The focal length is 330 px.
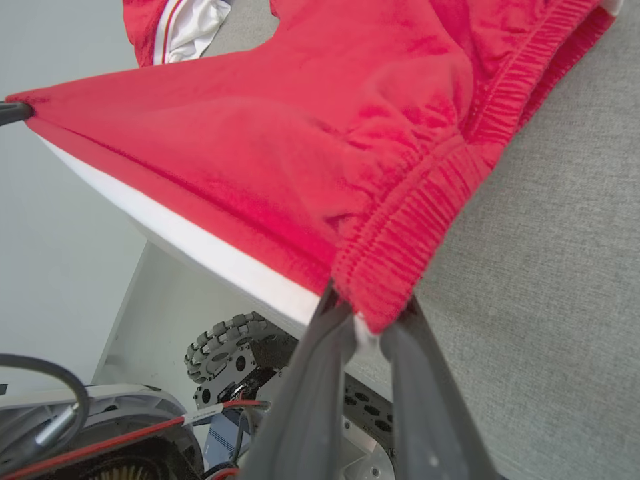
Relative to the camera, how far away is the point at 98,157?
0.688ft

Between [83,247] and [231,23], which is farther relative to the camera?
[83,247]

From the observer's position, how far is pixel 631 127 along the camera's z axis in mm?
132

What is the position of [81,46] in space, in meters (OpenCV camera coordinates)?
(-0.584, -0.477, 0.841)

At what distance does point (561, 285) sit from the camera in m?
0.142

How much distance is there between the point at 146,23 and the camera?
421 mm

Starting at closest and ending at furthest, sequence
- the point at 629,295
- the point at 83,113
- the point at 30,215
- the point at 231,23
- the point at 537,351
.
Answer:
the point at 629,295, the point at 537,351, the point at 83,113, the point at 231,23, the point at 30,215

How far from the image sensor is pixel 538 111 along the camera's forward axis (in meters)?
0.158

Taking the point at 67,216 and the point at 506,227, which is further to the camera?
the point at 67,216

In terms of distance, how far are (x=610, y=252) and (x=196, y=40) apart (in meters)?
0.486

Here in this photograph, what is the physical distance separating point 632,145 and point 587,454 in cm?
14.1

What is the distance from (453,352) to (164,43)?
1.597 feet

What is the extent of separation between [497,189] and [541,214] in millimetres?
25

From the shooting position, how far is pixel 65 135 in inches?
9.11

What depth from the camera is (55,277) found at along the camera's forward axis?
34.76 inches

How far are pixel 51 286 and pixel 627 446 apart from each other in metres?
1.105

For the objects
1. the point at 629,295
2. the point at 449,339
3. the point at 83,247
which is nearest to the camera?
the point at 629,295

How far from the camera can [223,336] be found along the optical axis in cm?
53.3

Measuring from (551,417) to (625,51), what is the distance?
7.06 inches

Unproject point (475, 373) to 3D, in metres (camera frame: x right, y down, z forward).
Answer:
(0.081, 0.070, 0.164)

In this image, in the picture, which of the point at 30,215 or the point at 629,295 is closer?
the point at 629,295

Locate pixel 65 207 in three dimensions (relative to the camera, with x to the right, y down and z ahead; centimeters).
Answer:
(-63.0, -8.0, 86.7)

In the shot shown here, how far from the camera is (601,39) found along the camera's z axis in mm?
146
